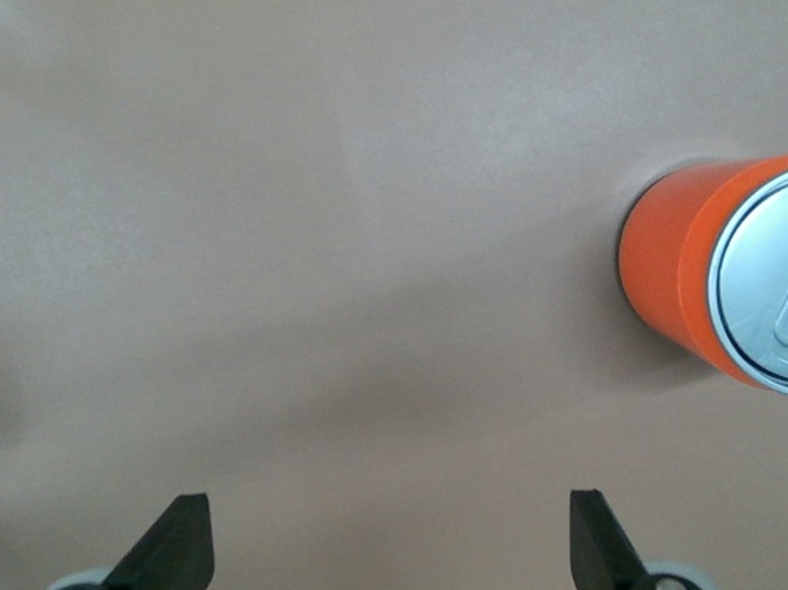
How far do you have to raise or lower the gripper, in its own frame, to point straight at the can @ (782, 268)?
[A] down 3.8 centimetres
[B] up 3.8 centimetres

B

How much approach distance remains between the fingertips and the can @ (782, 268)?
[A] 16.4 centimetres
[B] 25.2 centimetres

B

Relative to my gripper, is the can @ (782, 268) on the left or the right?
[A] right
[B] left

A

